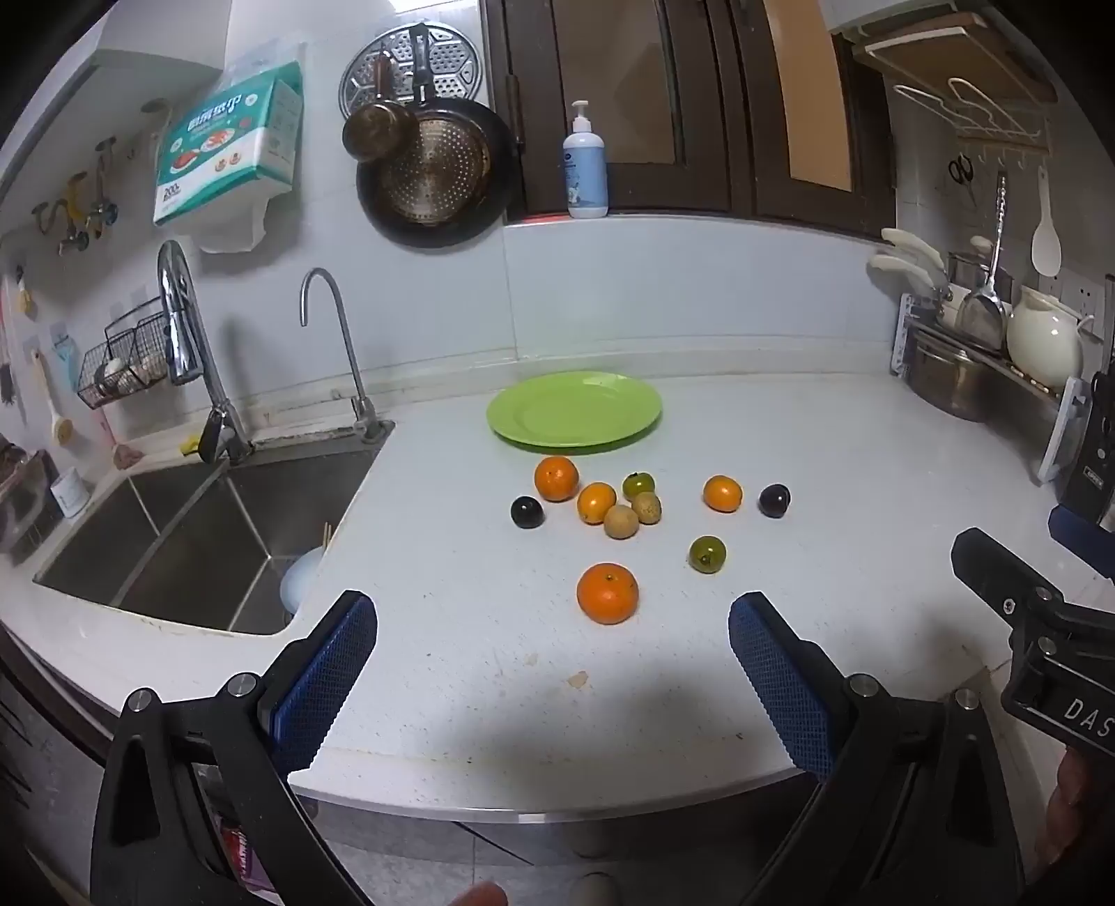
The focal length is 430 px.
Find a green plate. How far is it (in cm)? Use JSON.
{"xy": [563, 410], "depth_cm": 55.5}
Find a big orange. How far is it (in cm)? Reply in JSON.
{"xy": [605, 589], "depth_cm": 26.5}
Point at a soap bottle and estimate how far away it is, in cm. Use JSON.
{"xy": [582, 152], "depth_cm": 47.2}
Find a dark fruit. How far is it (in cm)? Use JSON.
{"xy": [528, 514], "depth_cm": 36.1}
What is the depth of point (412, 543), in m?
0.365
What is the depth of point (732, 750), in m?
0.187
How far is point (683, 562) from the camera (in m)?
0.318
